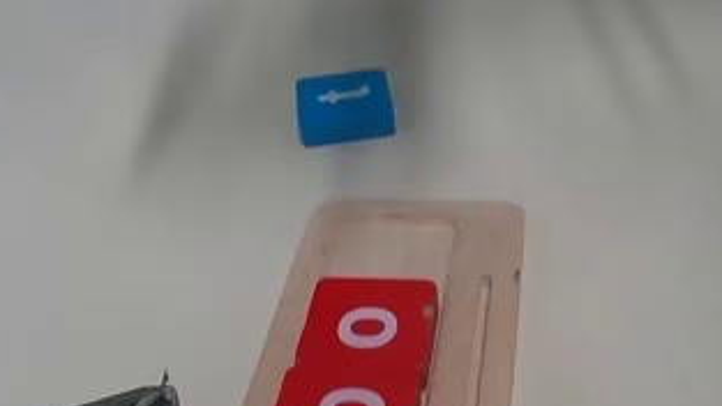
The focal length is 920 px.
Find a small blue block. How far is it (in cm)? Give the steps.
Pixel: (340, 109)
Opposite edges: (299, 113), (391, 102)
Size in pixels = √((391 − 299)² + (113 − 102)²) = 93 px
True size ≈ 2.9 cm
Depth = focal length × true size ÷ size in pixels = 920 × 2.9 ÷ 93 = 28.7 cm
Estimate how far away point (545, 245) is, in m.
0.246
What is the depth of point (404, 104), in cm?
30.4
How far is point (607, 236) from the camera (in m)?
0.248
